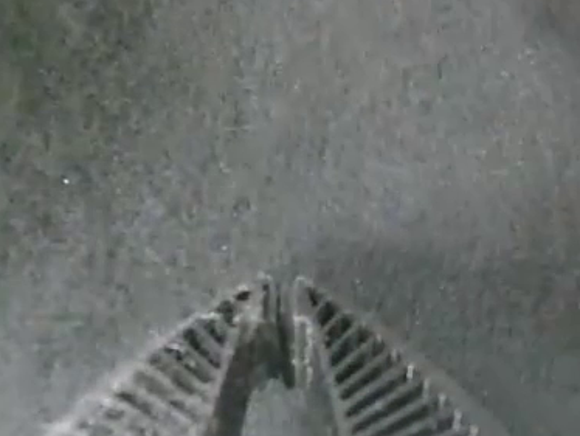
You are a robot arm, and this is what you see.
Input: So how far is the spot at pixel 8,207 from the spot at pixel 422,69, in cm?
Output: approximately 9.2 centimetres
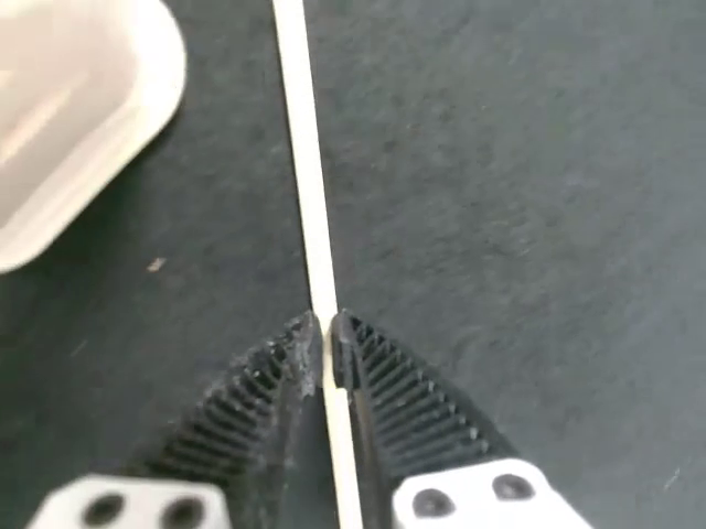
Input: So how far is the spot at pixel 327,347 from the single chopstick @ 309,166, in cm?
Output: approximately 4.5 centimetres
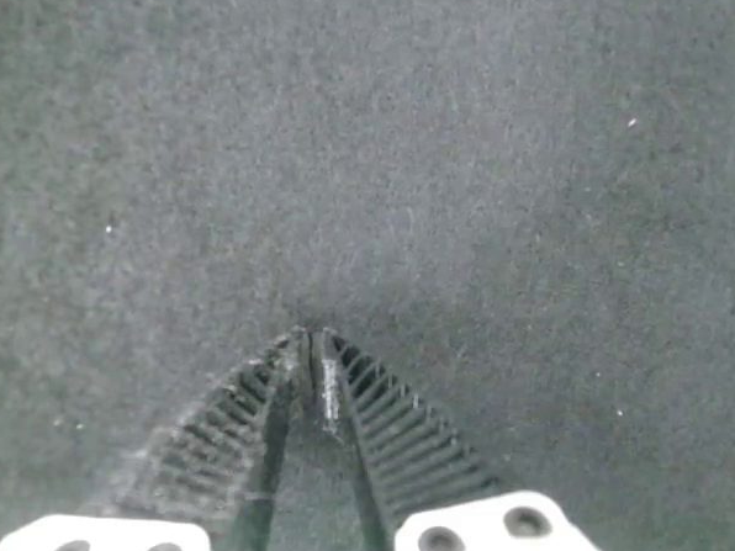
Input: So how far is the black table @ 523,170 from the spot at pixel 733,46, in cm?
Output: approximately 5.9 centimetres
